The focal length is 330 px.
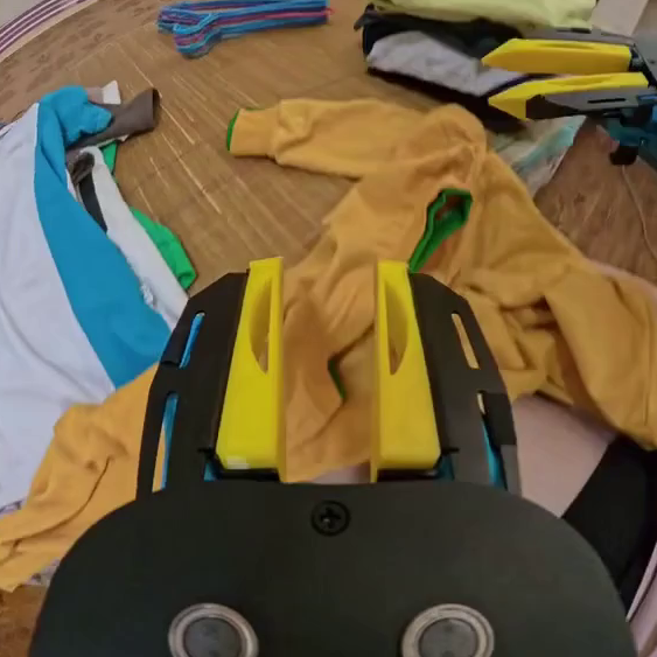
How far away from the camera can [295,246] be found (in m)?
0.308

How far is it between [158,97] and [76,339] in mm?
401

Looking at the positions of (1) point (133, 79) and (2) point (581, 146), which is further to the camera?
(2) point (581, 146)

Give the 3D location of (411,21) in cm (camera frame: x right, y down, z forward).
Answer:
(11.6, -42.7, 32.0)

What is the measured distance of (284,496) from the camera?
2.21 inches

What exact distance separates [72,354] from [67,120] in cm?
35.4

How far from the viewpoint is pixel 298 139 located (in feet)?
1.070

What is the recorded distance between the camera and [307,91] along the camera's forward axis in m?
0.405

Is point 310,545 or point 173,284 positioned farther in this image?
point 173,284

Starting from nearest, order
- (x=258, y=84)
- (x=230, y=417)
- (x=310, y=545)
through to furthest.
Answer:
(x=310, y=545) < (x=230, y=417) < (x=258, y=84)

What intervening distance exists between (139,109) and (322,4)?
44.0 centimetres

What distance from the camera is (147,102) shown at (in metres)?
0.378

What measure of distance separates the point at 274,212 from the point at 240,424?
290mm

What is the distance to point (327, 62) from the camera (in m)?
0.437

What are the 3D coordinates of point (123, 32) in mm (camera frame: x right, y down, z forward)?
(-620, -805, 575)

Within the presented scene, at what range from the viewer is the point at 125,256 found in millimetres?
300

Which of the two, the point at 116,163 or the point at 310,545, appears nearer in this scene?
the point at 310,545

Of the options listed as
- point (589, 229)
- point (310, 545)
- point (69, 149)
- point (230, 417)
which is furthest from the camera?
point (589, 229)

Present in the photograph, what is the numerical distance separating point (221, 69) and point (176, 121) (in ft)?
0.521

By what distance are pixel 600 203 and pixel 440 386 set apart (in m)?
1.383

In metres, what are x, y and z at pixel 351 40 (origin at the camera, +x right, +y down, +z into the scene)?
(0.040, -0.544, 0.467)

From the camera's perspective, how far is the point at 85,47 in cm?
57.6

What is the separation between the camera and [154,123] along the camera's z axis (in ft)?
1.276
